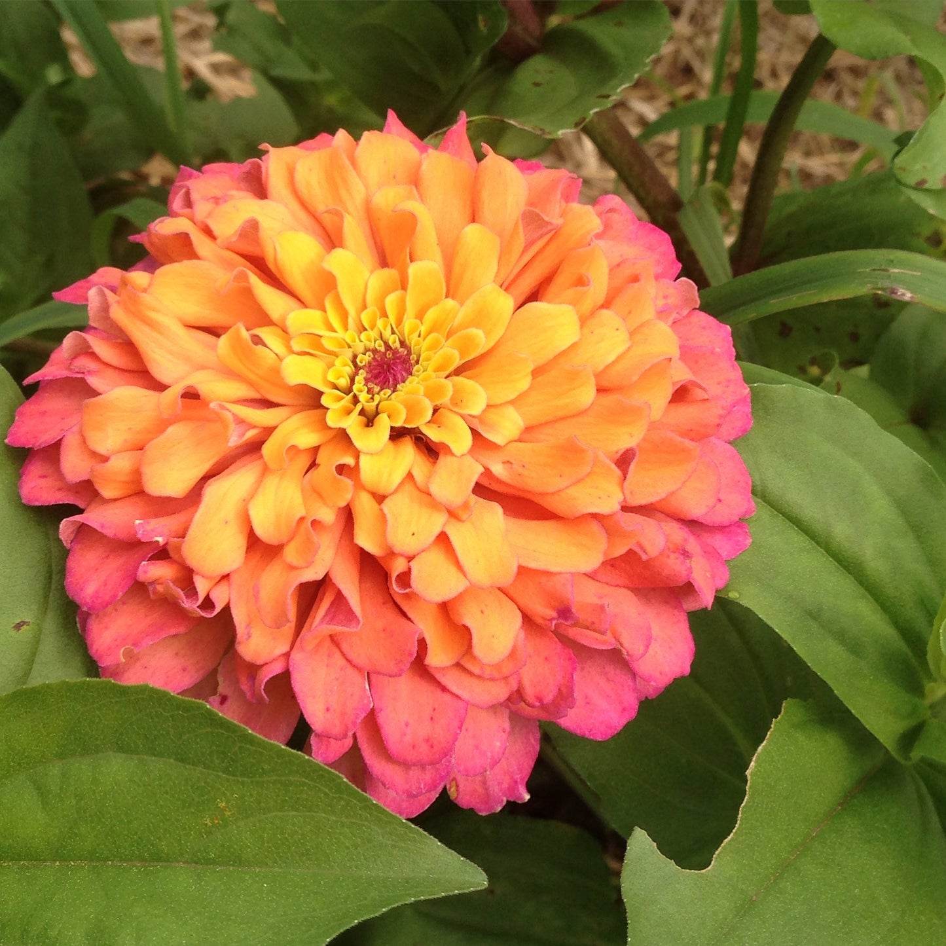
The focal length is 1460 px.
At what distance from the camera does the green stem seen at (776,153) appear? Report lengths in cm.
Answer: Approximately 29.6 cm.
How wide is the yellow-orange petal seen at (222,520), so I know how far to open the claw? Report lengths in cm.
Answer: Approximately 0.7 cm.
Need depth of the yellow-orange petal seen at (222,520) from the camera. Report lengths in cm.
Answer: Approximately 18.7 cm.
